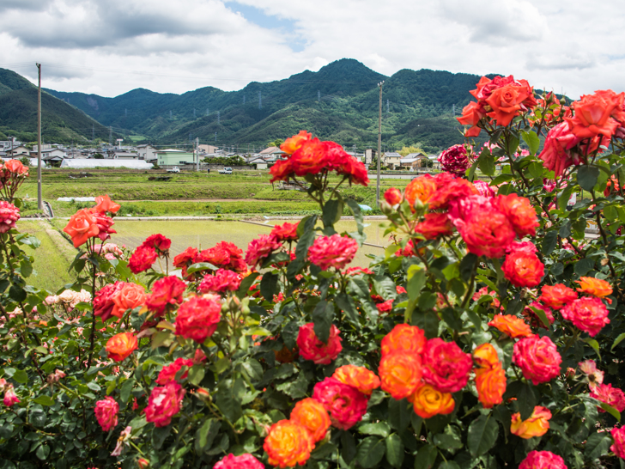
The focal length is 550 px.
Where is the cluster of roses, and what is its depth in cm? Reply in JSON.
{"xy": [464, 212], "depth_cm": 88.7}
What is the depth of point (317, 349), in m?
0.926
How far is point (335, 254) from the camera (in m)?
0.917
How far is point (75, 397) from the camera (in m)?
1.002
